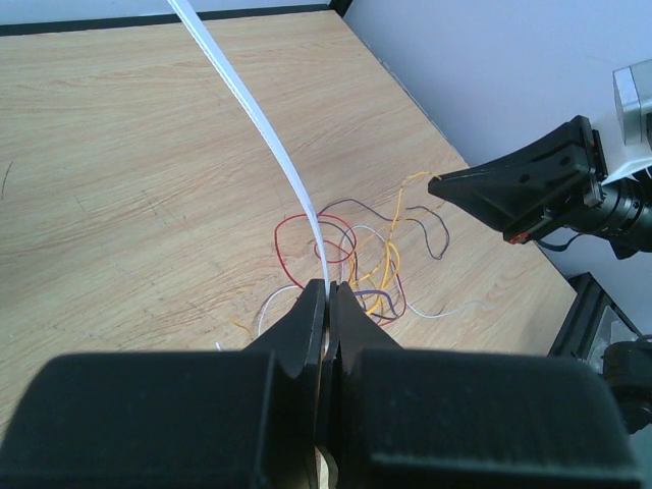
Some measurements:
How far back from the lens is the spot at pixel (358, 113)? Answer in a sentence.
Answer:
The depth at the spot at pixel (358, 113) is 25.8 inches.
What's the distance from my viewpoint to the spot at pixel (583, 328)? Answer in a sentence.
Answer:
Looking through the camera, the spot at pixel (583, 328) is about 26.1 inches away.
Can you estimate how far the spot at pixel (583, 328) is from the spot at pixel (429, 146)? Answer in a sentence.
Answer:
The estimated distance from the spot at pixel (583, 328) to the spot at pixel (429, 146) is 15.9 inches.
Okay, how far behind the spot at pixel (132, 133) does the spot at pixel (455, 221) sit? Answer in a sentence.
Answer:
The spot at pixel (455, 221) sits deeper in the scene than the spot at pixel (132, 133), by 7.9 inches.
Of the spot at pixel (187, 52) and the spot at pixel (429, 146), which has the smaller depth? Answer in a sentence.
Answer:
When the spot at pixel (187, 52) and the spot at pixel (429, 146) are compared by distance to the camera, the closer is the spot at pixel (187, 52).
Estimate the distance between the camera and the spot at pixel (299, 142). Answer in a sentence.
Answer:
The spot at pixel (299, 142) appears at a camera distance of 21.9 inches.
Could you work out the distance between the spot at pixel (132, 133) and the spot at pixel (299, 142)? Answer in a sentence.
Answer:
The segment joining the spot at pixel (132, 133) and the spot at pixel (299, 142) has a length of 8.4 inches.
